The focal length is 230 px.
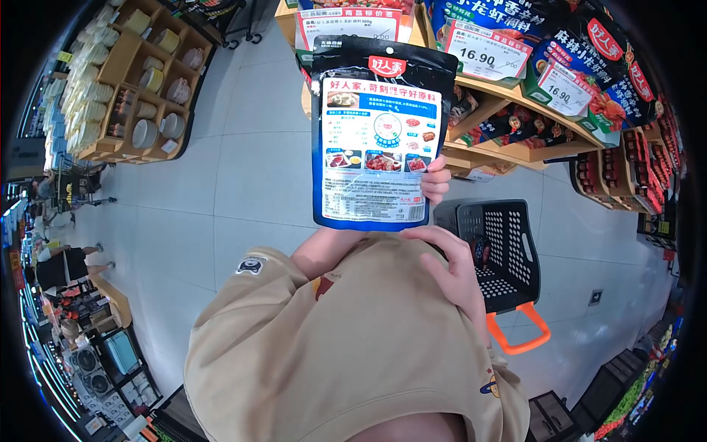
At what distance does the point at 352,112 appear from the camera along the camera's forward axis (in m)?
0.25

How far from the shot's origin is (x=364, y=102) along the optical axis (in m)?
0.24

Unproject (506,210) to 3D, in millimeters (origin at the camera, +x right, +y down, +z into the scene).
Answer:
(807, -100, 968)

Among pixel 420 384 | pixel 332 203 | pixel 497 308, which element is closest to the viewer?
pixel 420 384

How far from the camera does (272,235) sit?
1.55m

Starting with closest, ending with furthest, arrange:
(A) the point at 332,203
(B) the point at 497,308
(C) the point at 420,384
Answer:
(C) the point at 420,384 → (A) the point at 332,203 → (B) the point at 497,308

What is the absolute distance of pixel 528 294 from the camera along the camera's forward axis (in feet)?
2.43

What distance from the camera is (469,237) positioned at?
1.30 m

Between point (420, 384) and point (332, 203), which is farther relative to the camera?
point (332, 203)

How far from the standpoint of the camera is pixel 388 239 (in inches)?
14.99

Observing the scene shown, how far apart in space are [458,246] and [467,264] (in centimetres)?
2.4

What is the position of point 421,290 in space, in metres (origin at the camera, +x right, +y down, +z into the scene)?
(0.097, 0.084, 0.292)

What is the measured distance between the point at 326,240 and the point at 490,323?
2.261 ft

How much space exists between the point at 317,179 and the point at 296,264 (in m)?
0.14

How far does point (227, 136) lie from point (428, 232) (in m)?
1.76

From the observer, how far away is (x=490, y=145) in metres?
0.64

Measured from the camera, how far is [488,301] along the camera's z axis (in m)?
0.82

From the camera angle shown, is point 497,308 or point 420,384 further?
point 497,308

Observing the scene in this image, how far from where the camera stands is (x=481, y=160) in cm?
89.6

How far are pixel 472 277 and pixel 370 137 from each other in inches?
8.24

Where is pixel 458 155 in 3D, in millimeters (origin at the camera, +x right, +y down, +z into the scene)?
(510, -352, 939)

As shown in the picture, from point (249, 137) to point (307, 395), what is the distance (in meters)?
1.72
